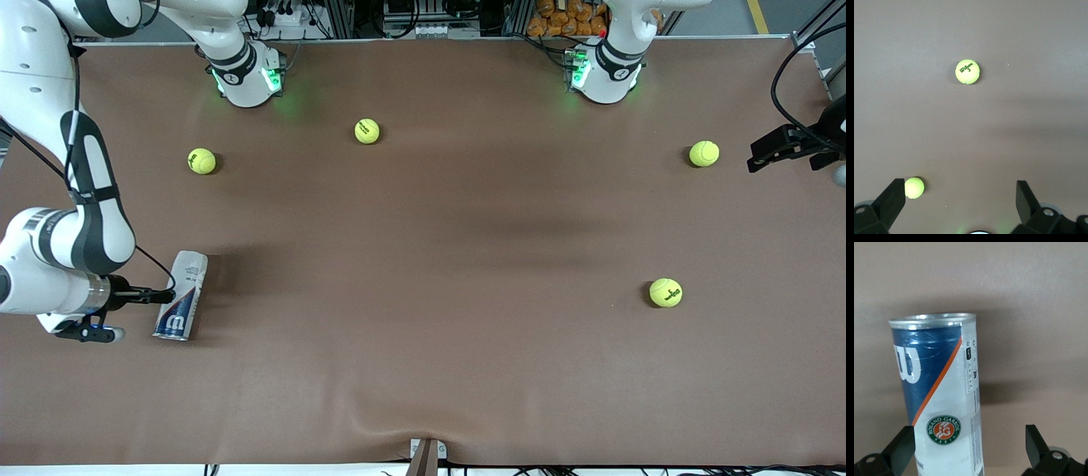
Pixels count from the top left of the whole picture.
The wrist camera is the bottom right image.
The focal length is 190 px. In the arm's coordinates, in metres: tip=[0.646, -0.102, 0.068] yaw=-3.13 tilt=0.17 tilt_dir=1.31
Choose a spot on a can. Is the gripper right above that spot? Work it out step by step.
Can: at (945, 403)
Spot straight below the gripper: (971, 419)
Offset right in the picture ≈ -0.021 m
Offset up in the picture ≈ 0.023 m
Picture right, in the arm's axes = (cos(yaw), sin(yaw)) = (cos(-3.13), sin(-3.13)) = (-1.000, -0.012)
Picture up, in the arm's axes = (-sin(yaw), cos(yaw)) = (0.012, -1.000)
Move = offset right × picture right + offset up × picture up = -0.021 × (-1.000, -0.012) + 0.023 × (0.012, -1.000) = (0.021, -0.023) m
Goal = tip + move = (0.646, -0.102) + (0.021, -0.023) = (0.667, -0.125) m
Distance to move = √(0.021² + (-0.023)²) = 0.031 m
Lined up (within 0.02 m)? 0.031 ≥ 0.02, so no
